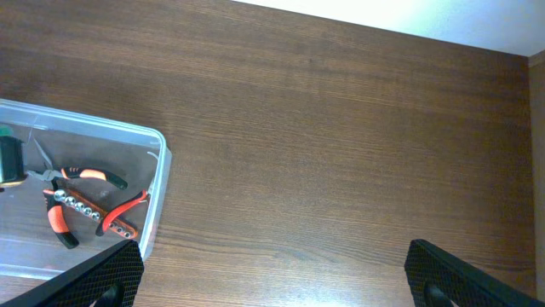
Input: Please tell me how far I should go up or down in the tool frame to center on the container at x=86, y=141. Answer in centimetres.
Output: Down: 8.6 centimeters.
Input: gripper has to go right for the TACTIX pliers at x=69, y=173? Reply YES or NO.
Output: NO.
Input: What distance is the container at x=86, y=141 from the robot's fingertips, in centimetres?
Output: About 42.8 centimeters.
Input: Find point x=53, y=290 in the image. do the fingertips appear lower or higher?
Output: Higher.
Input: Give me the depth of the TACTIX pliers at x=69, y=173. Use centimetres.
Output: About 38.7 centimeters.
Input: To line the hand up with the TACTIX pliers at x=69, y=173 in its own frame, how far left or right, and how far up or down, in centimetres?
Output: Left: 28.5 centimeters, down: 11.6 centimeters.
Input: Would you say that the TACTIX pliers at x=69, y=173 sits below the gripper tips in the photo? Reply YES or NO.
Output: NO.
